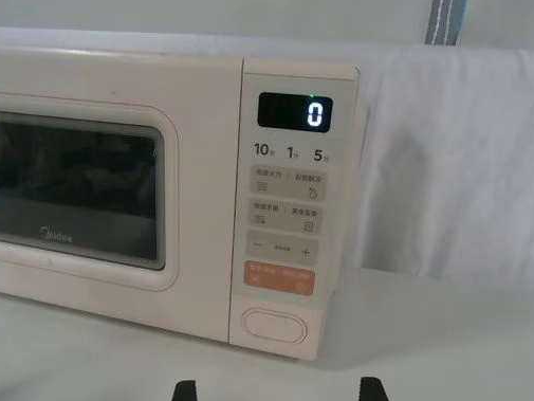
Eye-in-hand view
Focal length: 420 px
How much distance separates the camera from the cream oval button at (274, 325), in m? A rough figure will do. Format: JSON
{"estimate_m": 0.36}
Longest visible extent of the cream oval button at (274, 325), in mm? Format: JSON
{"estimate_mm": 57}
